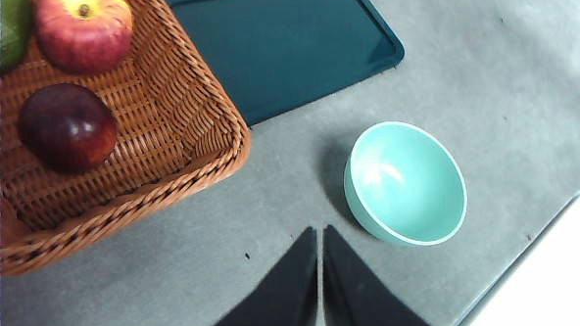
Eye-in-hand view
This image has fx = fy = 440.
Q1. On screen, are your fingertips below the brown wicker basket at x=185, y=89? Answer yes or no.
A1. yes

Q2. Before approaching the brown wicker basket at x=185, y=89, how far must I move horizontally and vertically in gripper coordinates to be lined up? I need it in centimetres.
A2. 11.4 centimetres to the left, 2.6 centimetres down

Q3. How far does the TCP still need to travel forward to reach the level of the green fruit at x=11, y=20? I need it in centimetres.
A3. 23.0 centimetres

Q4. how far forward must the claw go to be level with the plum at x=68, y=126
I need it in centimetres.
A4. 17.4 centimetres

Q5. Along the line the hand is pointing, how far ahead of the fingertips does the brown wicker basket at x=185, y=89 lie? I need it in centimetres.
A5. 25.7 centimetres

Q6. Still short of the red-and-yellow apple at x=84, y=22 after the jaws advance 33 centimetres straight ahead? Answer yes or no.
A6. no

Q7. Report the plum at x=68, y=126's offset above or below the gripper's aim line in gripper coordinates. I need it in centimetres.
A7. 2.9 centimetres down

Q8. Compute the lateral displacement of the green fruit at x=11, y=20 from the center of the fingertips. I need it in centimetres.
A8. 22.8 centimetres to the left

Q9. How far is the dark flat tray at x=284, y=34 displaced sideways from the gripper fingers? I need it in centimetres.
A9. 4.3 centimetres to the left

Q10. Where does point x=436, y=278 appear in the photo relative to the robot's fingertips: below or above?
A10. below

